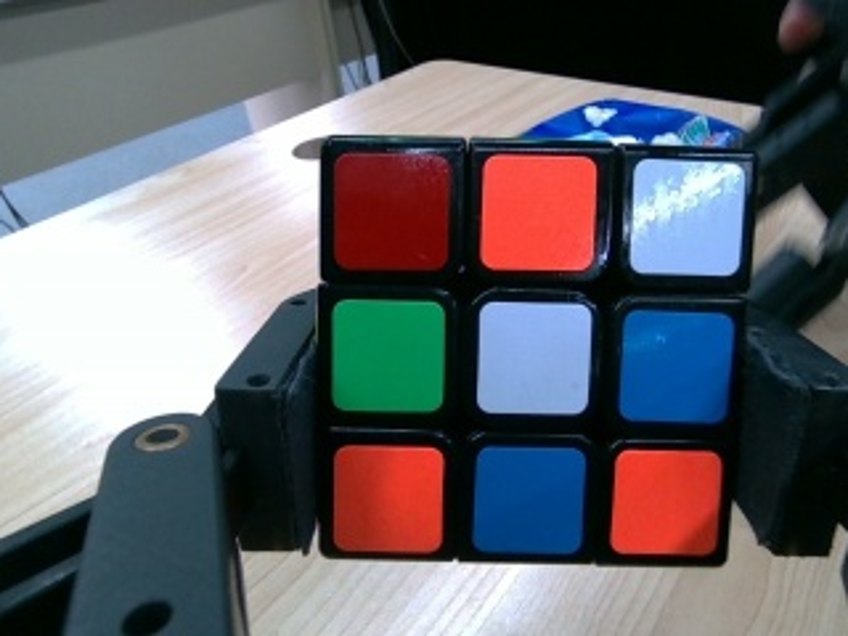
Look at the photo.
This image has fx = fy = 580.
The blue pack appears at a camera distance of 34.4 cm.
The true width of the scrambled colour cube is 5.8 cm.
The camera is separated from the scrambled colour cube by 7.9 cm.
